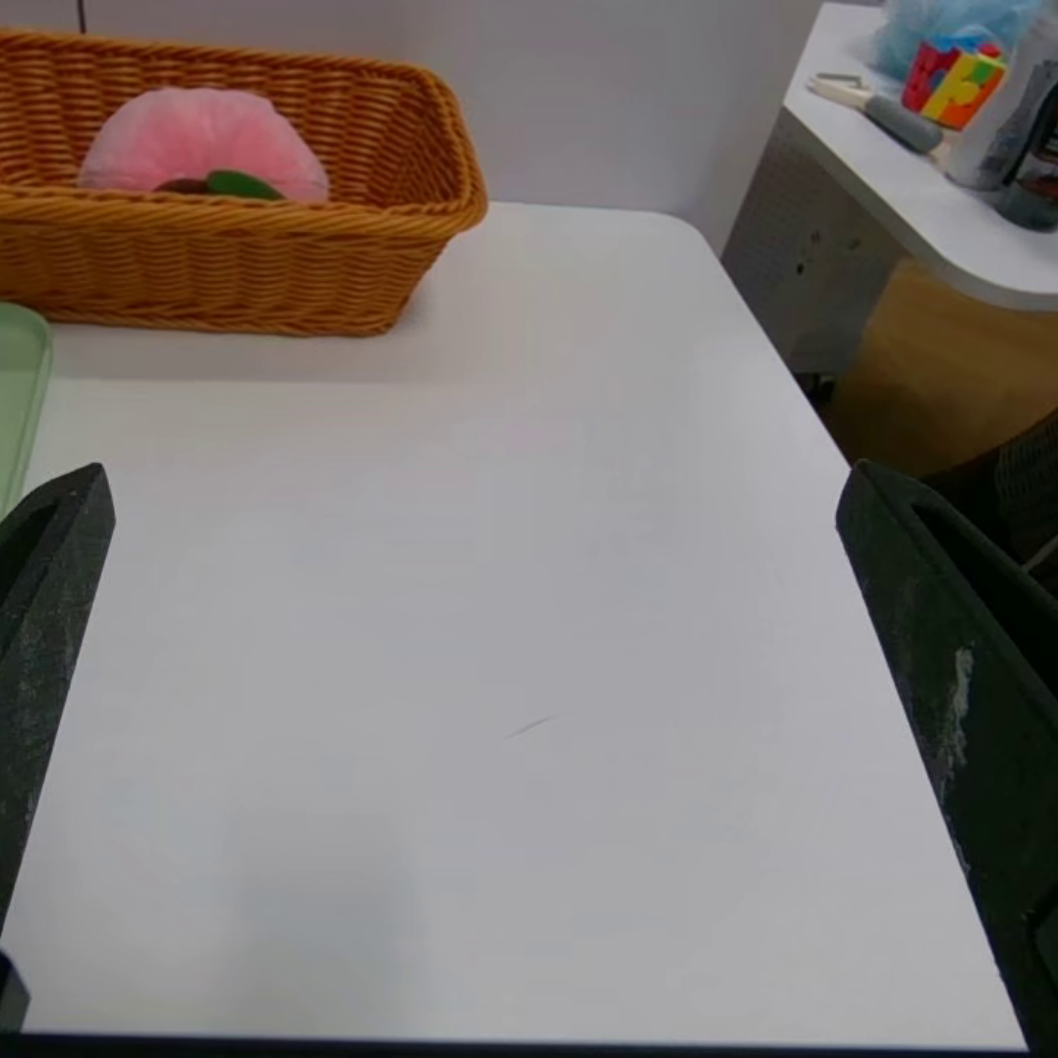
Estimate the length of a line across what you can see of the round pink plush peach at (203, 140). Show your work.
Actual span ≈ 10.0 cm
Edge pixels: (97, 134), (308, 147)
Span in pixels = sqrt((308 - 97)^2 + (147 - 134)^2) = 211 px
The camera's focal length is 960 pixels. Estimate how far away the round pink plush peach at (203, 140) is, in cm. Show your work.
Depth = focal length * actual span / span in pixels = 960 * 10.0 / 211 = 45.5 cm
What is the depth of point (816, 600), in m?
0.417
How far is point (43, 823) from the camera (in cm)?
30.9
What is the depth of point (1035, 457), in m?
1.319
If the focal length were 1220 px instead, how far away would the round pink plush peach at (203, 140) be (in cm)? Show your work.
Depth = focal length * actual span / span in pixels = 1220 * 10.0 / 211 = 57.8 cm
